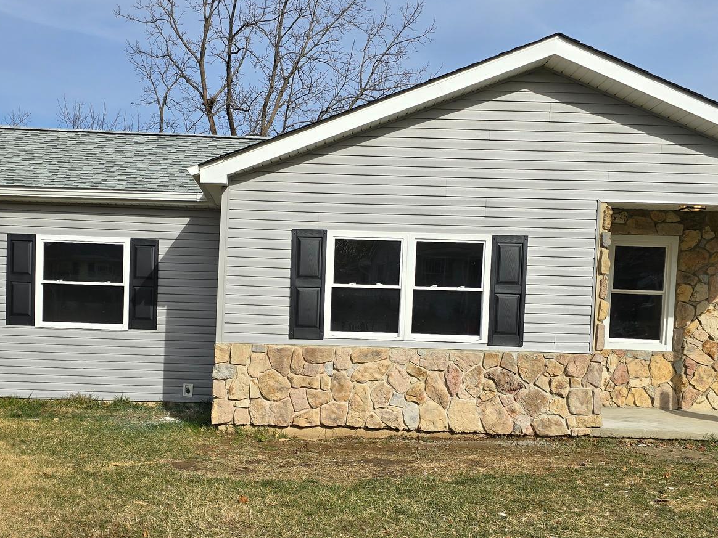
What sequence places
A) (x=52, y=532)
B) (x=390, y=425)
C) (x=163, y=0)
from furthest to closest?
(x=163, y=0)
(x=390, y=425)
(x=52, y=532)

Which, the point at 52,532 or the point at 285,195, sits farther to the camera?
the point at 285,195

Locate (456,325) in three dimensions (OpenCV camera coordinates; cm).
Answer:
(114, 69, 836)

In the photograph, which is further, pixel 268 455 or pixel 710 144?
pixel 710 144

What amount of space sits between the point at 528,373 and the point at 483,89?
3337 mm

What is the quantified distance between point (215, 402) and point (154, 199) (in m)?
3.29

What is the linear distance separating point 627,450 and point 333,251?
400 centimetres

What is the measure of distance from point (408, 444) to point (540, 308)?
2.23 meters

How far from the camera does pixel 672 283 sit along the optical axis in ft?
34.1

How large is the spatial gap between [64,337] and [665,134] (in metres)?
8.22

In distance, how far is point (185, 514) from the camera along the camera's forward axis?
191 inches

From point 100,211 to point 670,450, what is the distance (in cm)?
796

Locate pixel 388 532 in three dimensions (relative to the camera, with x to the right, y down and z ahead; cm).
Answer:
(20, 184, 468)

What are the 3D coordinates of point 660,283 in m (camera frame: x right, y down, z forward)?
(4.27, 0.25, 10.44)

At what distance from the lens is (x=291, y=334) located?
8128 mm

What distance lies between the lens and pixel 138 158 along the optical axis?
11528 mm

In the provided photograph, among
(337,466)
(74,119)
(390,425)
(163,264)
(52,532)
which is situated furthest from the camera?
(74,119)

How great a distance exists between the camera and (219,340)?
26.6 feet

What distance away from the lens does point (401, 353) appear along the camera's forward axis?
8165mm

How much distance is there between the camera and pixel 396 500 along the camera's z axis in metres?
5.49

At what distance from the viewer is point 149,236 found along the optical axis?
32.5ft

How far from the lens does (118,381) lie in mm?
9757
